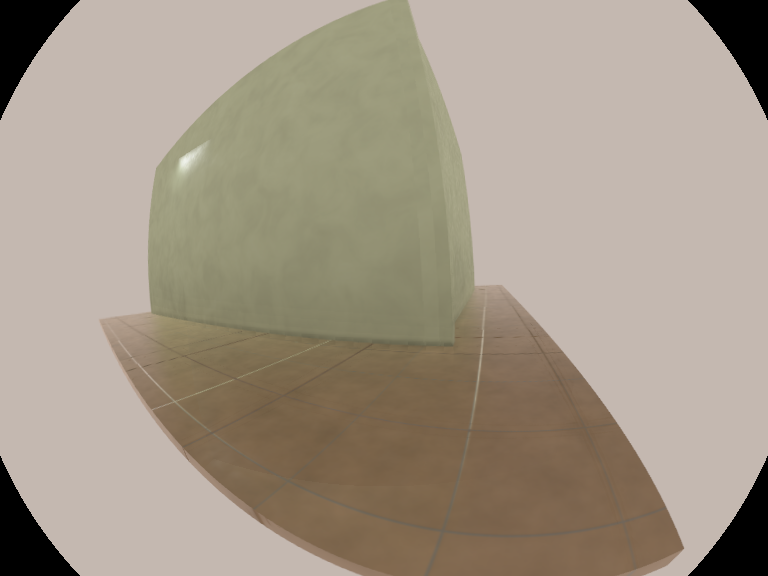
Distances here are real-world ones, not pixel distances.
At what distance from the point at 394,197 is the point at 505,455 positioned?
1.25 metres

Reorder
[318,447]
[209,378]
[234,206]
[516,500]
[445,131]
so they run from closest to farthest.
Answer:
[516,500] → [318,447] → [209,378] → [234,206] → [445,131]

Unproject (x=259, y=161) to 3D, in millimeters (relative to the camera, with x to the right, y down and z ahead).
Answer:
(-1030, -1047, 1734)

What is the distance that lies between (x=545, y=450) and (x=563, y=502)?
156 mm

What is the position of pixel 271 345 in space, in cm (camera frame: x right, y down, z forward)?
(-69.3, 35.4, 142.4)

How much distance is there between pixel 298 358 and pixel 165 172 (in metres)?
4.32

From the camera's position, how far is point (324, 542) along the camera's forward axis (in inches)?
9.11

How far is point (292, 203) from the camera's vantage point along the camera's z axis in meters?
1.60

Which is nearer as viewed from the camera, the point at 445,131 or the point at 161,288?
the point at 445,131

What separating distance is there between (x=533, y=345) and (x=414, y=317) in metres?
0.64

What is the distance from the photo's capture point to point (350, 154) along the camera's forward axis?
1.40 metres

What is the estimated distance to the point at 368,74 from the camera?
1.30 m

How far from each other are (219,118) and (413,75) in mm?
2382

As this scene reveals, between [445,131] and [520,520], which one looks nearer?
[520,520]

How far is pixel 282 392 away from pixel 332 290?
0.80 m

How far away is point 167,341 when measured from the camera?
141.6cm

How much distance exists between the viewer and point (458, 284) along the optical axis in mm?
2118

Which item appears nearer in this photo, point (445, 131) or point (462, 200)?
point (445, 131)

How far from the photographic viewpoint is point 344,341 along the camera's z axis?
149.2cm

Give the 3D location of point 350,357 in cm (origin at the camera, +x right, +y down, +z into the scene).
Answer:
(-16.2, 33.5, 117.9)

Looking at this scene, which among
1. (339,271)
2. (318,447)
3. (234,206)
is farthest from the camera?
(234,206)

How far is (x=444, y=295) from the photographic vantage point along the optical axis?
1.24 metres

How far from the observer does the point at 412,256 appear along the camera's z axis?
1.29m
